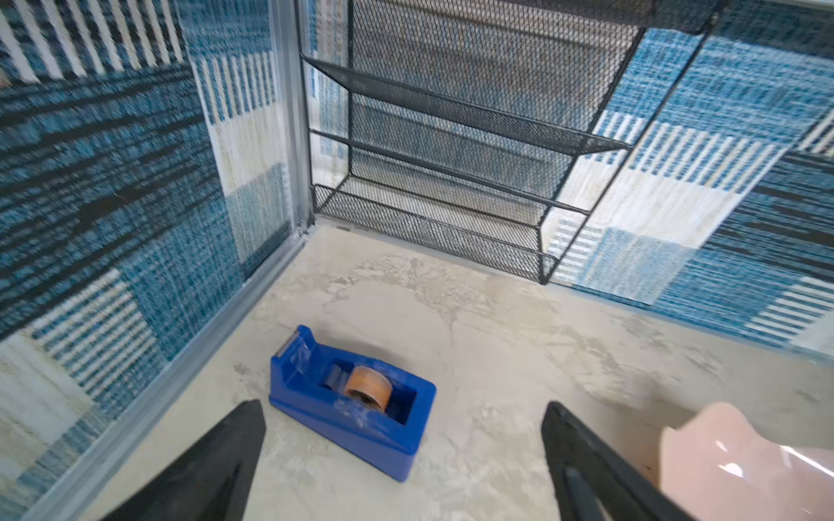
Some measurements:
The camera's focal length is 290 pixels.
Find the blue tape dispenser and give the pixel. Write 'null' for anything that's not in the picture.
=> column 352, row 396
